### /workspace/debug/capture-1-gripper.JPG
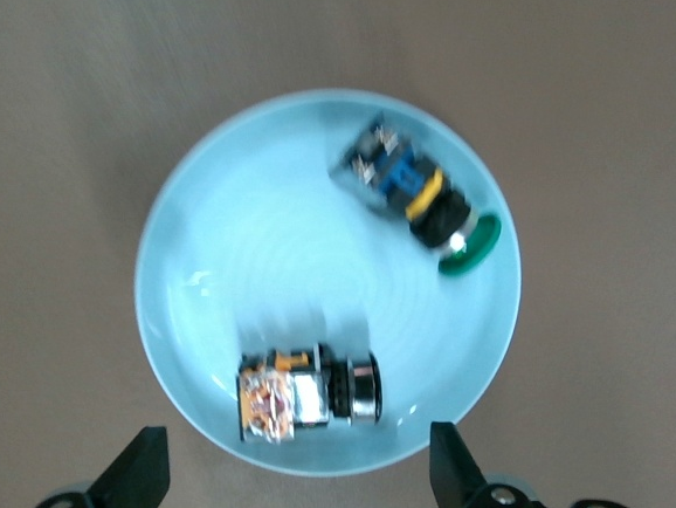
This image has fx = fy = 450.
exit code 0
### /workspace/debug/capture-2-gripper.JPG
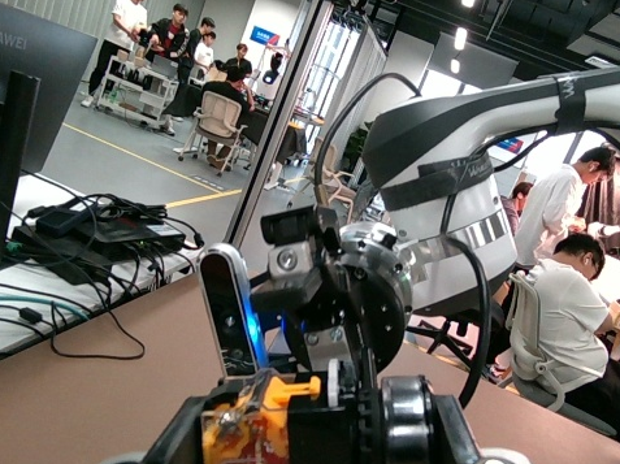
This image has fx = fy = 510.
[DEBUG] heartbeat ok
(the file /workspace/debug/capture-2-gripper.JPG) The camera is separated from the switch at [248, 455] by 14.0 centimeters.
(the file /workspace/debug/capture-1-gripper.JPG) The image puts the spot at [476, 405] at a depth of 25.6 centimeters.
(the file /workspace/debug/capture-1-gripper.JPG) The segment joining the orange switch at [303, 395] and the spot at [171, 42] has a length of 17.2 centimeters.
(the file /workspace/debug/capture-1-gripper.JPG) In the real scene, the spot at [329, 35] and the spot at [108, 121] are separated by 11.0 centimeters, point to point.
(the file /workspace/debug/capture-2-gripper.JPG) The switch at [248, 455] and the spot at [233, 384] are 2.4 centimeters apart.
